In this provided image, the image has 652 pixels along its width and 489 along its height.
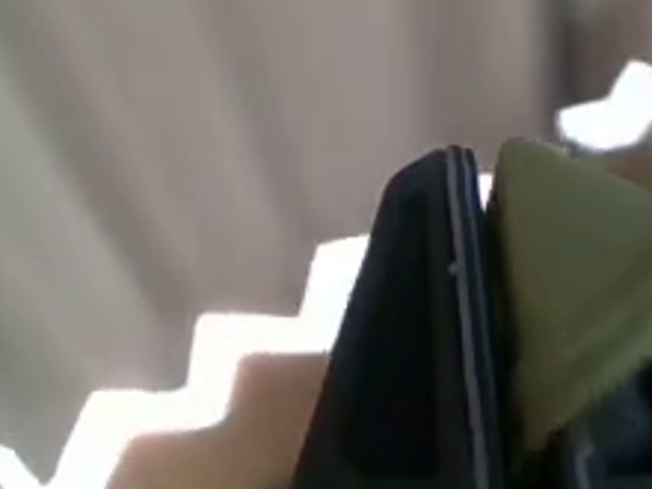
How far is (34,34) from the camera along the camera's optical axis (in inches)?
32.63

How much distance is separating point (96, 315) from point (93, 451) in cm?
21.1

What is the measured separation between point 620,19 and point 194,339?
0.682 meters

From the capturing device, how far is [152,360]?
3.732 ft

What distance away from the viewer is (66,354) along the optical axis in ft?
3.520

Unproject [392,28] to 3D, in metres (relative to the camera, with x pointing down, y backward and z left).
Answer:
(-0.234, -1.035, -0.070)

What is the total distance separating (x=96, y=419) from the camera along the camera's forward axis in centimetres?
116.0

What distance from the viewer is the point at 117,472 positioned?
1.165m

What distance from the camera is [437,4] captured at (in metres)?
1.051

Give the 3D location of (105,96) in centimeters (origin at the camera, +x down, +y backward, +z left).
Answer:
(-13.7, -90.2, 20.1)

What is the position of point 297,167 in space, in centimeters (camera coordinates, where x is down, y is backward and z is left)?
(-8.8, -108.5, 3.2)

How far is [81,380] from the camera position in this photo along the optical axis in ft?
3.626

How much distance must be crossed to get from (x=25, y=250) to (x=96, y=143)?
0.129 meters

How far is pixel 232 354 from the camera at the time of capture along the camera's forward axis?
1.210m

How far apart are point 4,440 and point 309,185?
43.2cm

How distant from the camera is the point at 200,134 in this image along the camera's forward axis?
3.200ft

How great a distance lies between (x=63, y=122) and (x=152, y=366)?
1.175 ft
